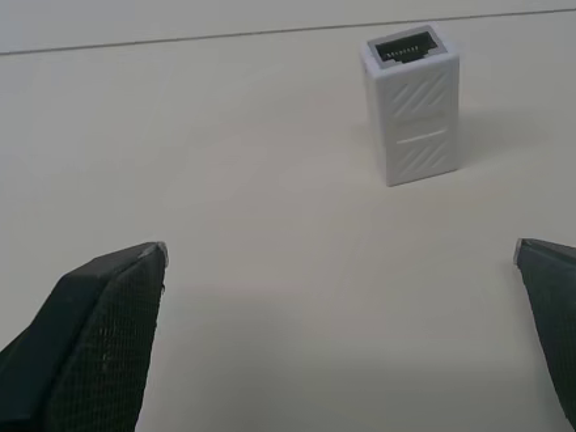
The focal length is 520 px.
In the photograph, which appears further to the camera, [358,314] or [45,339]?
[358,314]

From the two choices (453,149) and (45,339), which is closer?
(45,339)

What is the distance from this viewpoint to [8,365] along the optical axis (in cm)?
6.2

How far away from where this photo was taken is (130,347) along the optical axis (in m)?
0.08

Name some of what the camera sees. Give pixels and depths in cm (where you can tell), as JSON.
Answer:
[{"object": "white coupler", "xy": [414, 104], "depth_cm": 13.0}, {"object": "table", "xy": [275, 394]}]

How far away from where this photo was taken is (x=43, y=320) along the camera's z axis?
0.07 m

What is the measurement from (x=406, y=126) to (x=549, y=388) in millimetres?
71

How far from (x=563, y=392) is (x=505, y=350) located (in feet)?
0.07

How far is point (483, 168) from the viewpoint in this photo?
0.475 ft

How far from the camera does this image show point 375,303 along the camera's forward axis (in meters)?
0.12

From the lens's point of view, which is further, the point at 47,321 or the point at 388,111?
the point at 388,111

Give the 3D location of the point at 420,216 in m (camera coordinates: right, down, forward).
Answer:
(0.036, 0.000, 0.138)

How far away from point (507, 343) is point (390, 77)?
6.6 centimetres

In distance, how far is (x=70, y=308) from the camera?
0.07 meters

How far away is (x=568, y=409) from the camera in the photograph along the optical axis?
80 mm

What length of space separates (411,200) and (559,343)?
0.219 feet

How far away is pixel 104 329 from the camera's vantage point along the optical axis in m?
0.07

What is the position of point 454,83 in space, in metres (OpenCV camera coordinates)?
(0.042, -0.033, 0.127)
